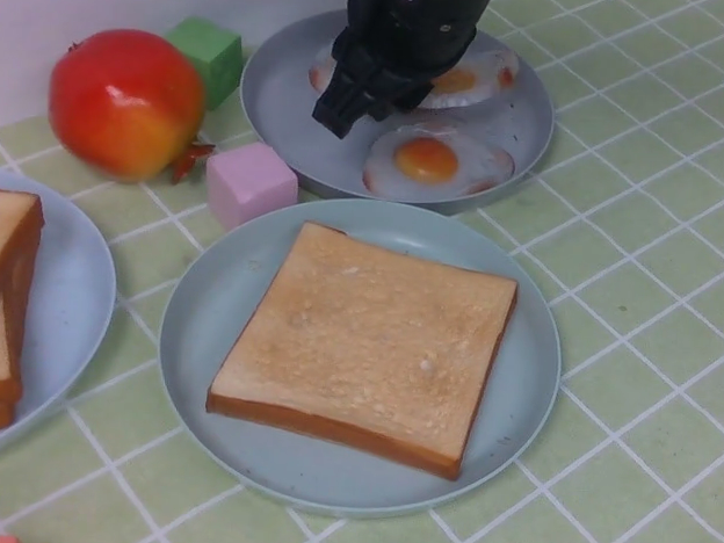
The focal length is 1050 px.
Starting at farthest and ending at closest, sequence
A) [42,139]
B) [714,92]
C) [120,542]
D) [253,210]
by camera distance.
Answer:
1. [714,92]
2. [42,139]
3. [253,210]
4. [120,542]

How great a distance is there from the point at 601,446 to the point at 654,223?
0.165 m

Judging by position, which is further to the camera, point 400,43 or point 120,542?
point 400,43

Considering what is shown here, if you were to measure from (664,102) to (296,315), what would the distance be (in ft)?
1.042

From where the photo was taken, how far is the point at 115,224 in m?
0.561

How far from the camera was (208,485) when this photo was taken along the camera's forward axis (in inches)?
17.96

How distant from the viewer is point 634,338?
1.740 feet

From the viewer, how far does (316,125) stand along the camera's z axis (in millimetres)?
622

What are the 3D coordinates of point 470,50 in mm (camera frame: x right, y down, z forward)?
(69, -142, 666)

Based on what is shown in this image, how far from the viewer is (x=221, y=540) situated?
439mm

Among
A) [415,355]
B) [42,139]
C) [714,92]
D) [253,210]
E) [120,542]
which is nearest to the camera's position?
[120,542]

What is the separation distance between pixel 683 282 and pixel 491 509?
0.614ft

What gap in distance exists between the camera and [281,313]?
0.498 metres

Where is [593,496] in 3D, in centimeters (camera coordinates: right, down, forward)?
(10.3, 10.1, 46.3)

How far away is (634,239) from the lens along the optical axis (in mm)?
582

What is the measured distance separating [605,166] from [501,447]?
0.224 metres

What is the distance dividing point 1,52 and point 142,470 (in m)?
0.253

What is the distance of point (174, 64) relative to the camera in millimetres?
549

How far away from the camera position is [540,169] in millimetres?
616

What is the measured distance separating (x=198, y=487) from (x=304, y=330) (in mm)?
85

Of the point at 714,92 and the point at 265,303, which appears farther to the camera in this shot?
the point at 714,92

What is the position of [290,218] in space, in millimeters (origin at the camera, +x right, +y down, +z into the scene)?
(-36, -27, 546)
